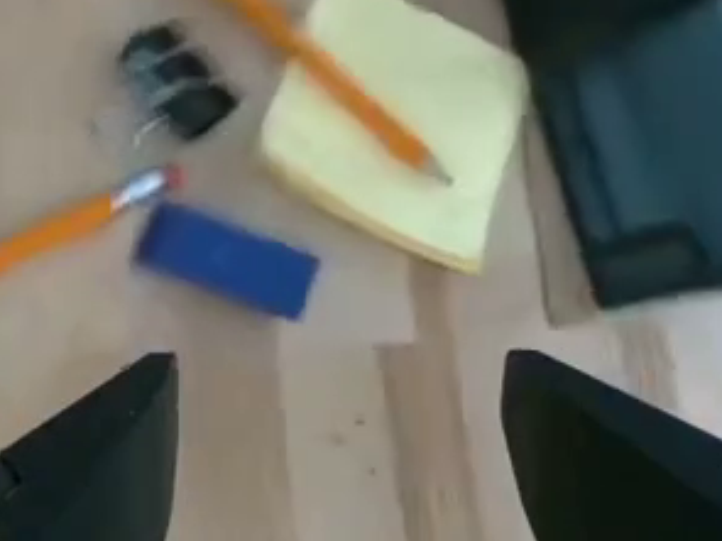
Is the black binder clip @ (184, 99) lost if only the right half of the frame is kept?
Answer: yes
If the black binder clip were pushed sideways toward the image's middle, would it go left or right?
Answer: right
